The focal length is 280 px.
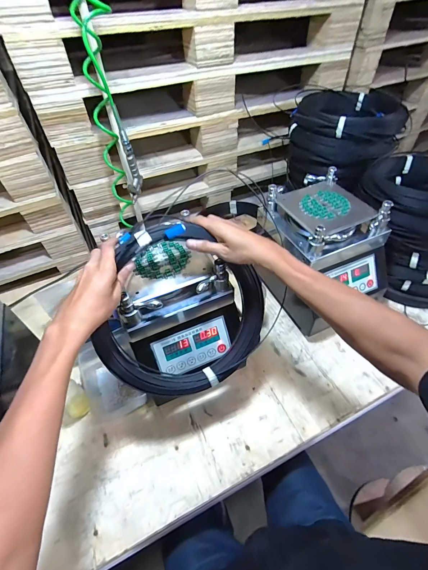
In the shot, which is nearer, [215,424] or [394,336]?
[394,336]

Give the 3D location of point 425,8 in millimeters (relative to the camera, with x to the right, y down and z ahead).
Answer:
(823, -1078, 1088)

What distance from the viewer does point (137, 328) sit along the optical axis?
1.635ft

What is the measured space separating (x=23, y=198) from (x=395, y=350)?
0.985 meters

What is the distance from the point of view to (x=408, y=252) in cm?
70.0

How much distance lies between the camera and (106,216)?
3.196ft

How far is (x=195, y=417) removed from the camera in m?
0.611

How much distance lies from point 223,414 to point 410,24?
1664 millimetres

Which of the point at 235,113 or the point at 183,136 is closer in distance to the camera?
the point at 235,113

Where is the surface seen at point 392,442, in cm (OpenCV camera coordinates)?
(78.4, 69.1, 122.6)

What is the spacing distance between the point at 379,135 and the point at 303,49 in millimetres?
461

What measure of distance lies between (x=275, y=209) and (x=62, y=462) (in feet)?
2.357

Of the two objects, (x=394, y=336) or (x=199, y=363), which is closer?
(x=394, y=336)

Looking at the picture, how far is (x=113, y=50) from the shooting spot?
0.951 meters

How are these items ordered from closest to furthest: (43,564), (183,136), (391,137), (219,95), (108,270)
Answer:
(108,270) → (43,564) → (391,137) → (219,95) → (183,136)

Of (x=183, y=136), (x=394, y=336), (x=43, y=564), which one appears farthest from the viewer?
(x=183, y=136)

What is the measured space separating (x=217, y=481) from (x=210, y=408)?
0.438 ft

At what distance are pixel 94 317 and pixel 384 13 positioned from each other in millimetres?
1250

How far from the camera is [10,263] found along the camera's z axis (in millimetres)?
953

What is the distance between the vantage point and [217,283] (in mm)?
524

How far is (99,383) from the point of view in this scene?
0.643 meters

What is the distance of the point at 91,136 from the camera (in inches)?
31.27

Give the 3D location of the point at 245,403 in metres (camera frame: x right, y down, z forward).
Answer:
(0.071, 0.266, 0.630)
